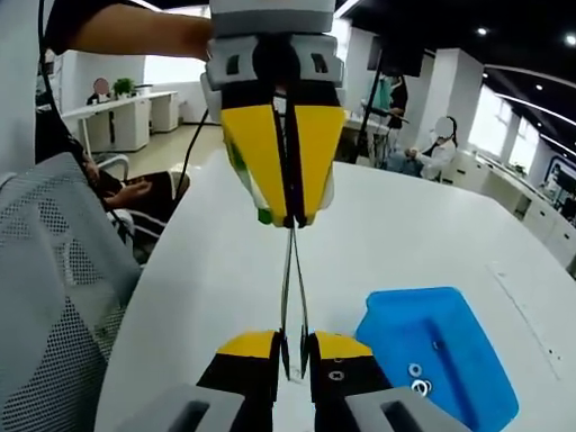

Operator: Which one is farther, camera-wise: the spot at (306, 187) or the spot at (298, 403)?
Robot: The spot at (298, 403)
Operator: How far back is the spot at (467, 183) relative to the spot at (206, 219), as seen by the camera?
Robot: 218.0 cm
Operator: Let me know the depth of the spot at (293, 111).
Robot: 9.6 cm
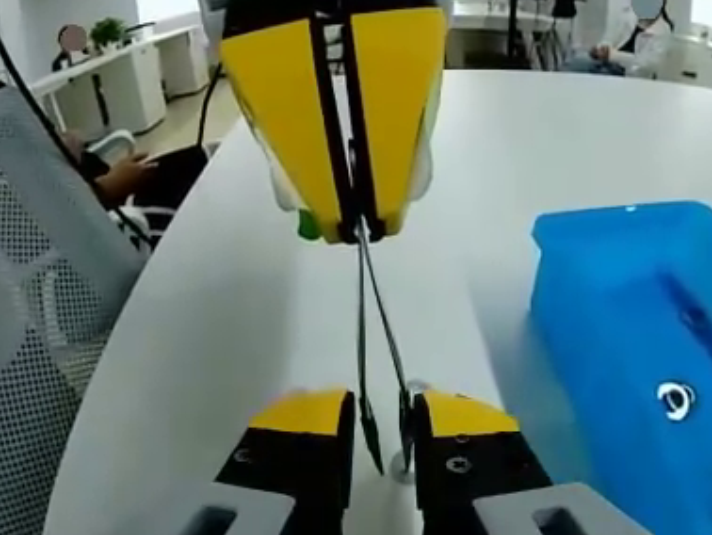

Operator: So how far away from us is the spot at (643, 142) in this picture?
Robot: 34.7 cm
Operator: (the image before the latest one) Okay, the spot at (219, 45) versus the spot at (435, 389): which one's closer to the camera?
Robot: The spot at (219, 45)
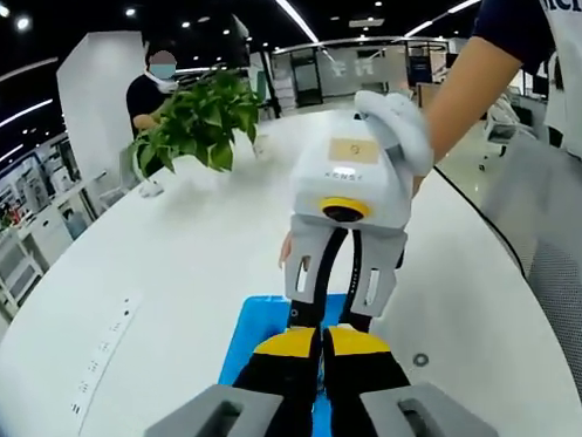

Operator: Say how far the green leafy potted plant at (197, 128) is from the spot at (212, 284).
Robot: 38.6 cm
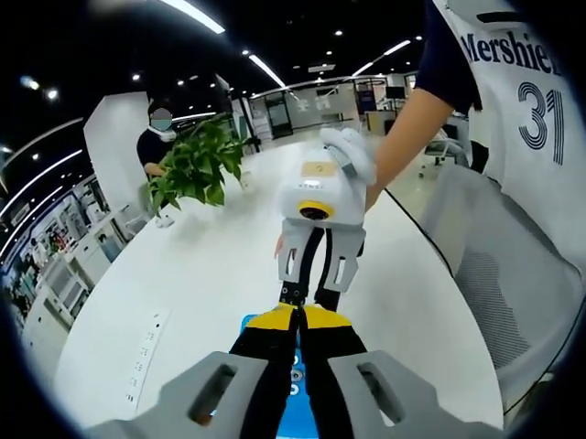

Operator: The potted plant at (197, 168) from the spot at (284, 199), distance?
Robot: 47.5 cm
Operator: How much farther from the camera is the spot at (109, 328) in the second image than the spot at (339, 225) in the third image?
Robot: 6.3 cm
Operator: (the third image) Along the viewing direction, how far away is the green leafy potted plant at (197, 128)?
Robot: 54.6 cm
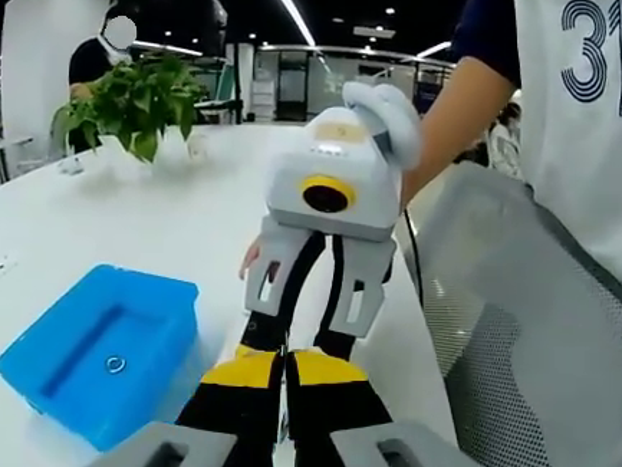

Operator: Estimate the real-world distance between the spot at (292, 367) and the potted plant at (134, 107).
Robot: 66.7 cm
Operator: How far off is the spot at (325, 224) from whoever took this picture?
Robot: 17.7 cm
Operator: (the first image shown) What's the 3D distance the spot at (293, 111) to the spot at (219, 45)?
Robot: 7.6 cm
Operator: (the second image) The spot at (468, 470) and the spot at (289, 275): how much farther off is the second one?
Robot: 16.0 cm
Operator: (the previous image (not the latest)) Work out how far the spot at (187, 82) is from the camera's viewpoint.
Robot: 280.0 cm
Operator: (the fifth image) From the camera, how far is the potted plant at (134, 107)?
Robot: 54.6 cm
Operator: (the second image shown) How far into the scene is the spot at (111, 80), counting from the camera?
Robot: 257.7 cm
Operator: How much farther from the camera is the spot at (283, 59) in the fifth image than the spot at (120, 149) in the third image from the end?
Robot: 238.2 cm
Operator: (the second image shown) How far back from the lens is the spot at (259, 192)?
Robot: 31.4 cm
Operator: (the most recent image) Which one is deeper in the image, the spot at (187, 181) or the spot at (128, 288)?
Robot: The spot at (187, 181)
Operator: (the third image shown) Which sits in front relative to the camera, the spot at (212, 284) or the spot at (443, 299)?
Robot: The spot at (443, 299)
